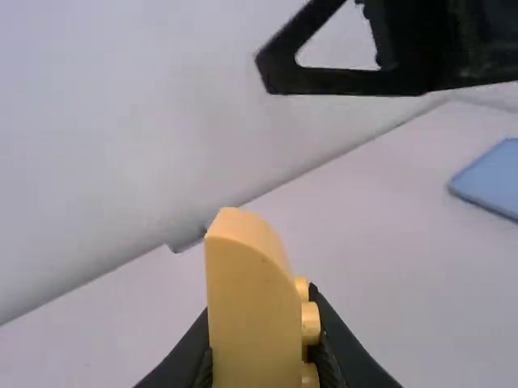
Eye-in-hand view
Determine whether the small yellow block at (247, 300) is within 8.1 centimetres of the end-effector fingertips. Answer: yes
